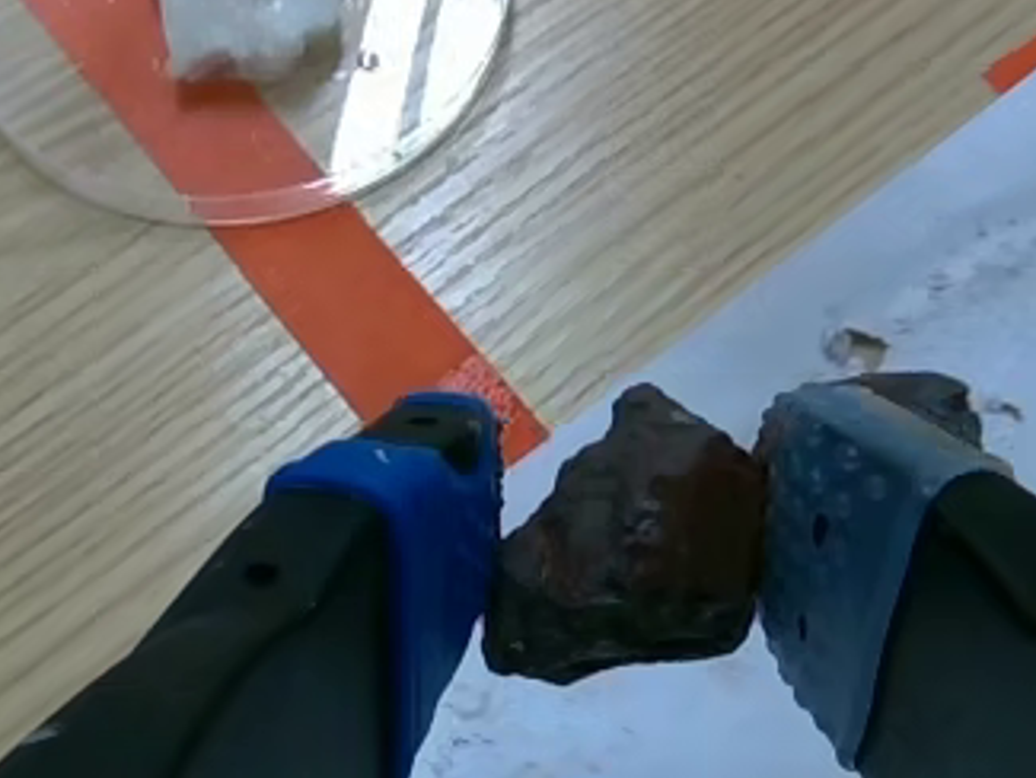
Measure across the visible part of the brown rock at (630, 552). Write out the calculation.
Physical size ≈ 2.9 cm
Edges: (611, 665), (659, 395)
Apparent size = √((659 − 611)² + (665 − 395)²) = 274 px
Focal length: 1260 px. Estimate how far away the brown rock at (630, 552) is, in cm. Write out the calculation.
Depth = focal length × physical size ÷ apparent size = 1260 × 2.9 ÷ 274 = 13.3 cm
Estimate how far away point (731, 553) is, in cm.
12.8
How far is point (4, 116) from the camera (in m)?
0.196
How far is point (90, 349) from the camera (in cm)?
18.3
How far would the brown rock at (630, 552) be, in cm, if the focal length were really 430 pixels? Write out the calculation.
Depth = focal length × physical size ÷ apparent size = 430 × 2.9 ÷ 274 = 4.6 cm
